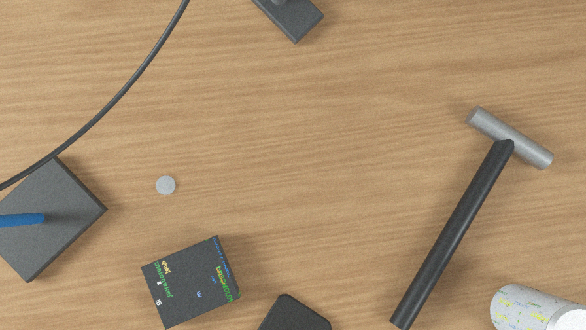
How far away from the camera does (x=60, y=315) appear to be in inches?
21.46

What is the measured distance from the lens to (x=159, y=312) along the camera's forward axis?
1.729 ft

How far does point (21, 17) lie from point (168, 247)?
1.093ft

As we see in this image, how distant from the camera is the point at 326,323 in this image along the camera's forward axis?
554mm

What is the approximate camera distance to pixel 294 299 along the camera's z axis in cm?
55.5

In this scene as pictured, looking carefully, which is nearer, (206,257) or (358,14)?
(206,257)

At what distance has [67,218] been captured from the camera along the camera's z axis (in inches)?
21.23

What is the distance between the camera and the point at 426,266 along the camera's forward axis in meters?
0.554

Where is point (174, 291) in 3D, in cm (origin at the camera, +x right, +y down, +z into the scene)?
(-13.5, 14.4, 53.0)

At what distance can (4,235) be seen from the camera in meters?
0.534

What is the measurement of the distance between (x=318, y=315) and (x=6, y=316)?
1.199 feet

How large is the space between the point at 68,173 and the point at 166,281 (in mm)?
171

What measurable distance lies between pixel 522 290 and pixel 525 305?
0.119ft

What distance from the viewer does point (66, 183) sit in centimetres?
54.2

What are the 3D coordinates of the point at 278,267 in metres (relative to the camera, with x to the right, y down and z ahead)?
(-0.018, 0.124, 0.564)

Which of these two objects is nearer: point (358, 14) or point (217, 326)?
point (217, 326)

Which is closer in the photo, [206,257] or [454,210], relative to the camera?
[206,257]

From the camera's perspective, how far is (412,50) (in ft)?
1.950

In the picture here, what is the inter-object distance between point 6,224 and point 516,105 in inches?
23.71

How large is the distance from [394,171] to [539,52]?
25.0cm

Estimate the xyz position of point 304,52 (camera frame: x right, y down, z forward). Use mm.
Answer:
(14, -141, 586)
